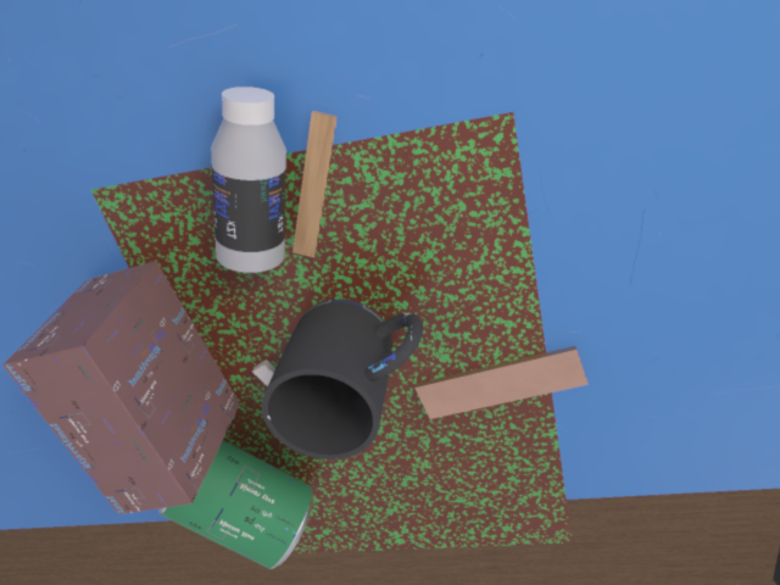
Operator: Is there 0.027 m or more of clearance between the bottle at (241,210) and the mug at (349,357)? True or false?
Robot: True.
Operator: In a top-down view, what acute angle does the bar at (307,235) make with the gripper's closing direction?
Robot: 79 degrees.
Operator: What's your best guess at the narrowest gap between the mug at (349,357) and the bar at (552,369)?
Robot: 0.029 m.
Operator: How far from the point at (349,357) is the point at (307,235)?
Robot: 0.091 m.
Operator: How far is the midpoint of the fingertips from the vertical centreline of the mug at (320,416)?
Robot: 0.235 m.
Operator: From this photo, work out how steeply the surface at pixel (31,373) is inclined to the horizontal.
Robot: 0 degrees.
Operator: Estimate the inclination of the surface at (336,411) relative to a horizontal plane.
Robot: 89 degrees.
